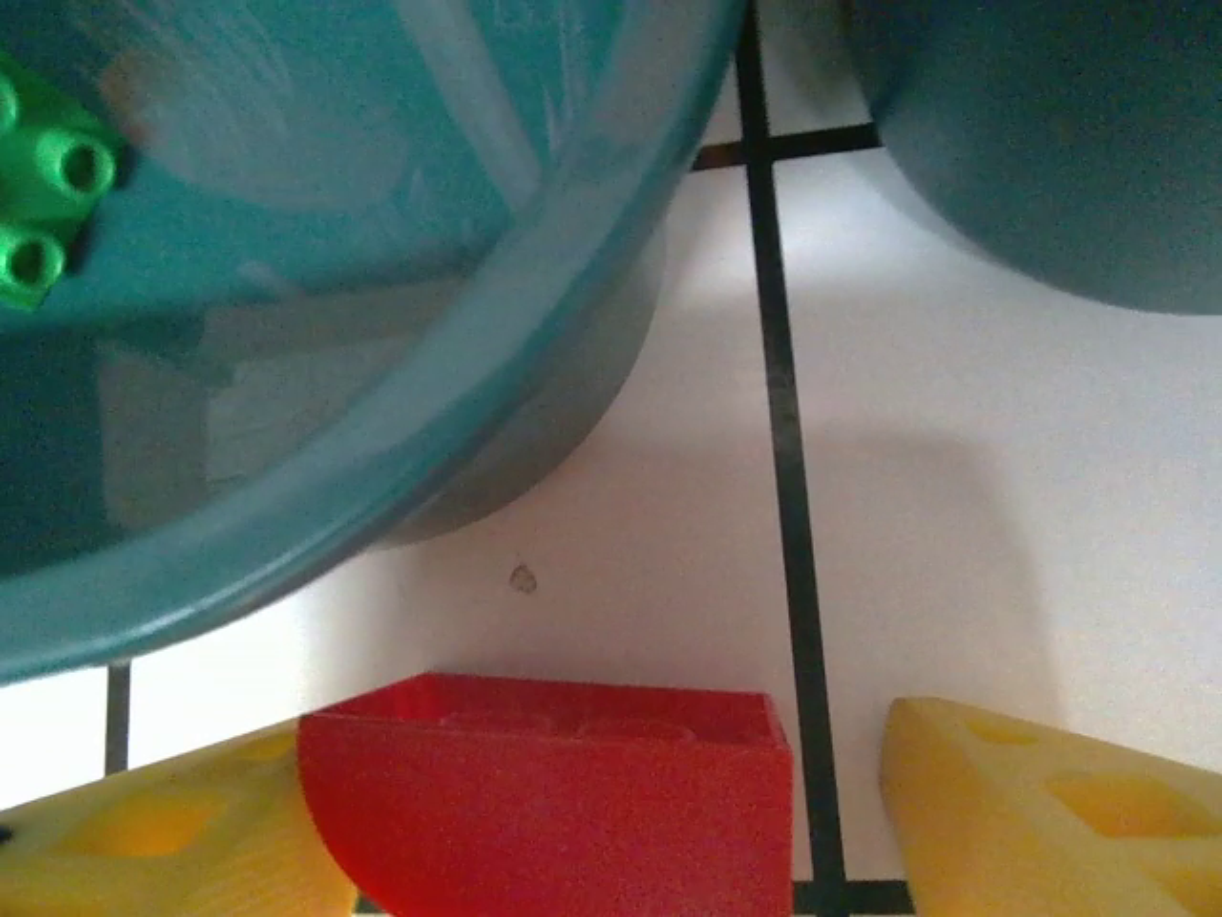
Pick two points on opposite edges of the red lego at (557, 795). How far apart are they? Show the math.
Physical size ≈ 4.7 cm
Opposite edges: (306, 795), (791, 795)
Apparent size = 791 - 306 = 485 px
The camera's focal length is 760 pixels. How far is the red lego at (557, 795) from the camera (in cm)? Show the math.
Depth = focal length * physical size / apparent size = 760 * 4.7 / 485 = 7.4 cm
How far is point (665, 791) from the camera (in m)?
0.067
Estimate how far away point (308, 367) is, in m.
0.110
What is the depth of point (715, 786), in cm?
6.7
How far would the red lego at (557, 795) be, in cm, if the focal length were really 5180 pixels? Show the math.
Depth = focal length * physical size / apparent size = 5180 * 4.7 / 485 = 50.2 cm
